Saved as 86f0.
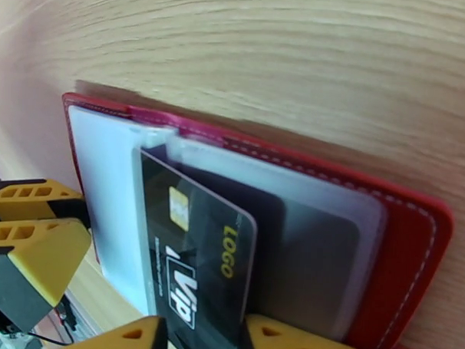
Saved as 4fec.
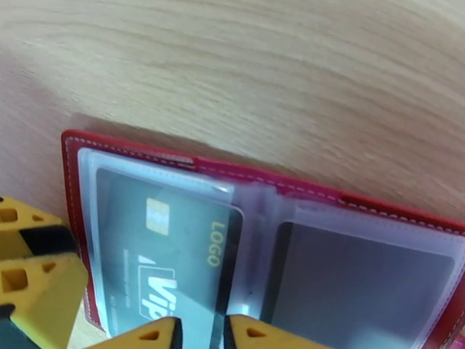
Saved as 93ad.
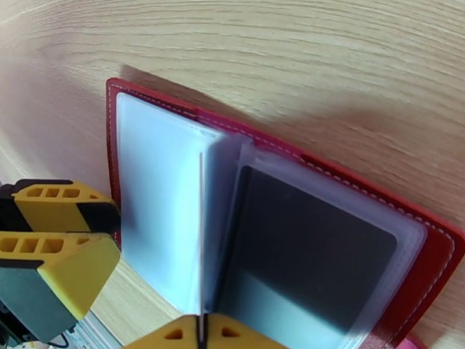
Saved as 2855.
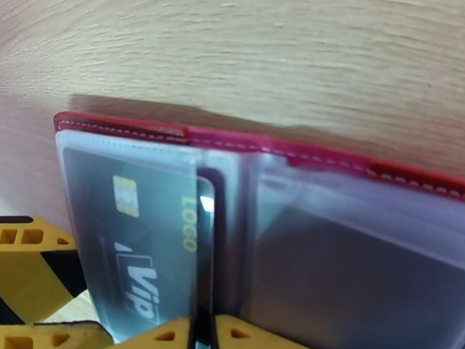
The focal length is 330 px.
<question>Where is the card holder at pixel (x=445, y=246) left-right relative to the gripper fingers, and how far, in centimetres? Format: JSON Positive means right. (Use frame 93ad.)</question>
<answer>{"right_cm": 6.3}</answer>
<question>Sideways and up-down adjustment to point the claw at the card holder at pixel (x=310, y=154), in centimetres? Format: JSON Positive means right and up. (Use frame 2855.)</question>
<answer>{"right_cm": 2.0, "up_cm": 5.8}</answer>
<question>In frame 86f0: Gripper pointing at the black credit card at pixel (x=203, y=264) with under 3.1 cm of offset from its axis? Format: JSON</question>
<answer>{"answer": true}</answer>
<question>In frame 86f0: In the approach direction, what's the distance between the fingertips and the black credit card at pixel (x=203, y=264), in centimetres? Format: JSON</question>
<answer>{"answer_cm": 0.8}</answer>
